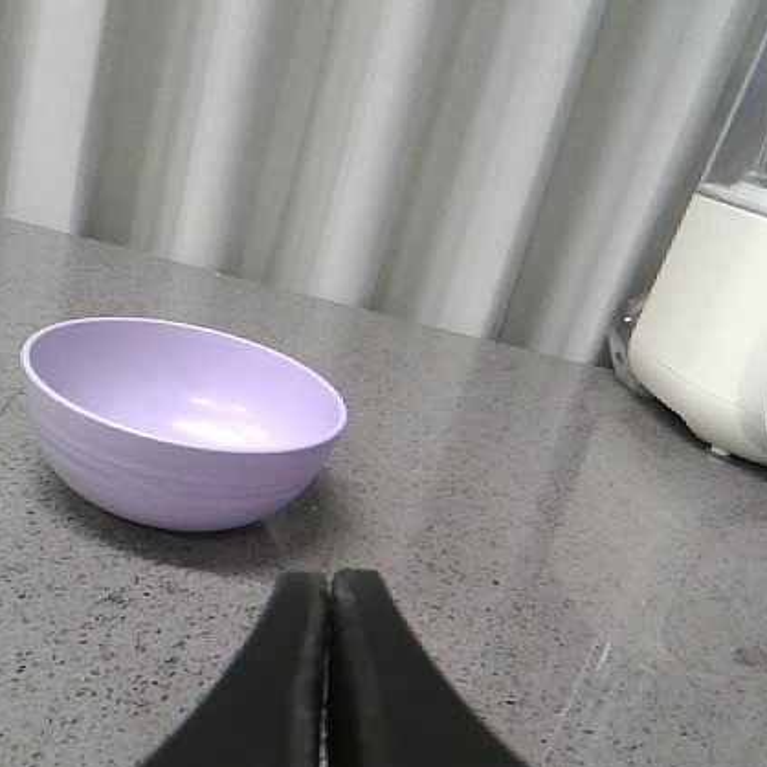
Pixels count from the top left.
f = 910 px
(1) Would the bowl go between two walls 4.9 centimetres apart? Return JSON.
Solution: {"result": false}
(2) Let me know the depth of the bowl. Use centimetres. Return JSON.
Solution: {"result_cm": 43.9}
